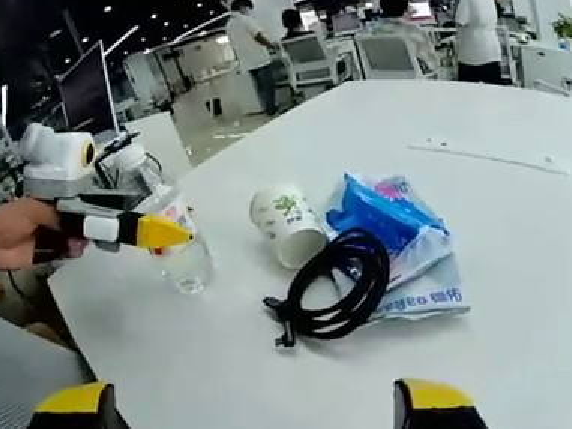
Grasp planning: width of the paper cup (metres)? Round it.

0.06 m

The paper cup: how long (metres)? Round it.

0.09 m

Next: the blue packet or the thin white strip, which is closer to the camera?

The blue packet

